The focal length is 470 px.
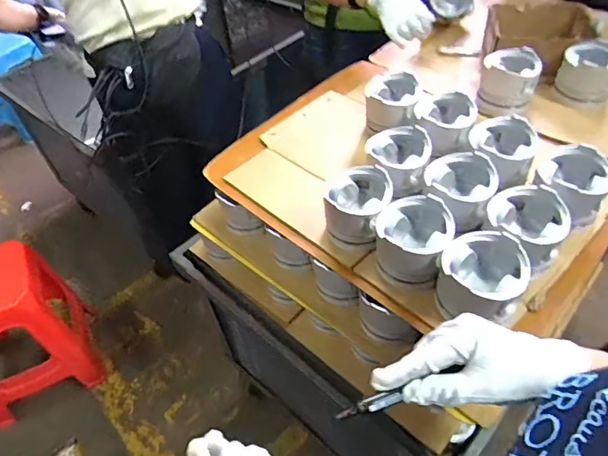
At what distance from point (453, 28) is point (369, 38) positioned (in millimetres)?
285

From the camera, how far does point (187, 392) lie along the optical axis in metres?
1.519

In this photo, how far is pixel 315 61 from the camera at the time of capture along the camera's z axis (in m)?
1.474

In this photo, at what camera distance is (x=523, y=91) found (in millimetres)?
896

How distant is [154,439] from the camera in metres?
1.416

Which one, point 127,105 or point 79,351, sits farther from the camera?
point 79,351

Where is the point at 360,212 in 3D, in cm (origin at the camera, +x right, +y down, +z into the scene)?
(8.1, -2.2, 66.7)

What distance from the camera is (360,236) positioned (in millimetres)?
699

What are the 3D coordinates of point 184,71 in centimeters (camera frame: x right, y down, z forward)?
(-27.0, -35.5, 105.7)

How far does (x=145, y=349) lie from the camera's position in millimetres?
1573

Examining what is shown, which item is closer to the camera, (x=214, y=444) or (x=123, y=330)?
(x=214, y=444)

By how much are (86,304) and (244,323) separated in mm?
1018

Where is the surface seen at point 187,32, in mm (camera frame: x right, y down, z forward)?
(-259, -436, 1039)

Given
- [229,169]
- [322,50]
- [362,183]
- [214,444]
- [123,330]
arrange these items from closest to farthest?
[214,444] < [362,183] < [229,169] < [322,50] < [123,330]

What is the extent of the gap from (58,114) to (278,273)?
3.848 ft

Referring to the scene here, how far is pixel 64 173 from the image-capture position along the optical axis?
1.881m

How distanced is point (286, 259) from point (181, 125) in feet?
1.483

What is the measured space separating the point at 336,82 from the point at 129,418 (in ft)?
3.903

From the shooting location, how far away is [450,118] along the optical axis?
2.774 feet

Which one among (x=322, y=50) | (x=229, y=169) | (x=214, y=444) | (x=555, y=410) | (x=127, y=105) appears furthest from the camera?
(x=322, y=50)

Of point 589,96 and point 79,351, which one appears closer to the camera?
point 589,96

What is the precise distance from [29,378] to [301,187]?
1.111 meters

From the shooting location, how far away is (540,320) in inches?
24.52
